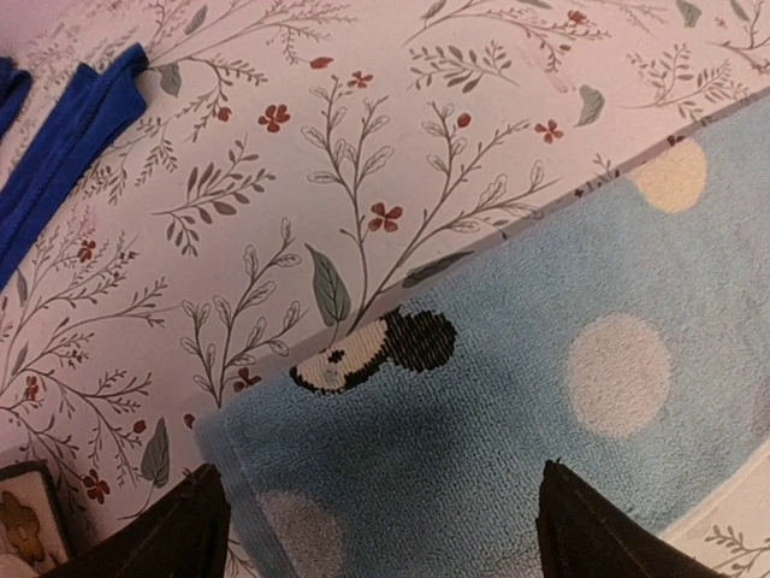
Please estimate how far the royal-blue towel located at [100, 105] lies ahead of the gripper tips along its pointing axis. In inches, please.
About 6.0 inches
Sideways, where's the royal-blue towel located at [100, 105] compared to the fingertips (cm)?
Left by 16.7 centimeters
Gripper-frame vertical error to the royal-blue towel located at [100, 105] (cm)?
Up by 10.1 centimeters
